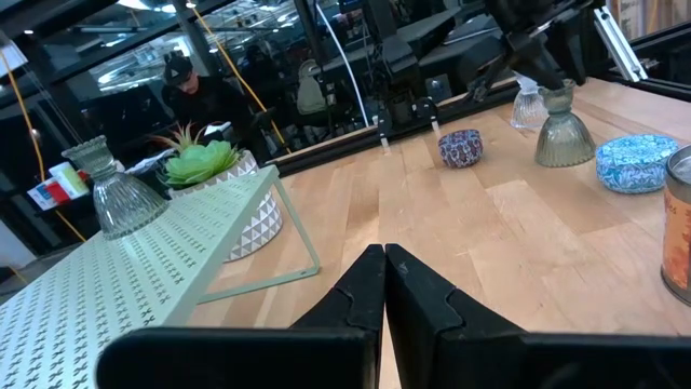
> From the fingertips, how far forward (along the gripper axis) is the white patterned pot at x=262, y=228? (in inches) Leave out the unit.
15.2
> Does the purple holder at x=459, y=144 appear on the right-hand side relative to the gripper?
yes
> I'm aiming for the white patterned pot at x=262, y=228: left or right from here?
left
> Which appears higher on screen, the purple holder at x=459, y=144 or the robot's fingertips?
the purple holder at x=459, y=144
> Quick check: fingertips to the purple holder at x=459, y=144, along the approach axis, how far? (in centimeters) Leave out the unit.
41.0
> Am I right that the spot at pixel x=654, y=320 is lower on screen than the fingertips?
yes
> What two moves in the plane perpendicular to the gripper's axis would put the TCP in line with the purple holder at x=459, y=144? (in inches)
right 5.9, then down 1.8
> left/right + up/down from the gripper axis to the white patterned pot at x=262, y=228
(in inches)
left 5.6, then down 6.6
